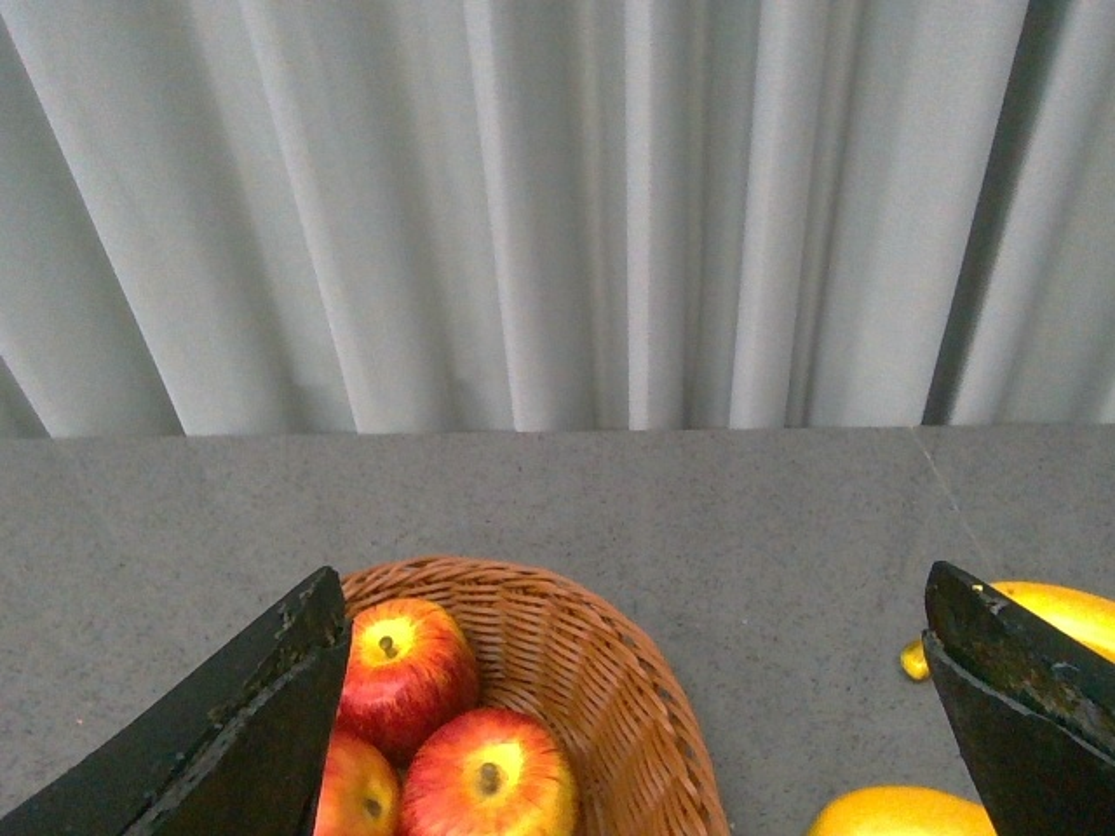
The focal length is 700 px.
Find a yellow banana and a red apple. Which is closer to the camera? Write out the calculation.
Yellow banana: pixel (1077, 613), depth ≈ 35.7 cm
Red apple: pixel (412, 678), depth ≈ 30.2 cm
Depths: 30.2 < 35.7
Closer: red apple
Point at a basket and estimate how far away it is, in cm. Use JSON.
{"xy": [563, 657], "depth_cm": 34.7}
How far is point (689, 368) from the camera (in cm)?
58.3
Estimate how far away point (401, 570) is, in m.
0.375
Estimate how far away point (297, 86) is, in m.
0.450
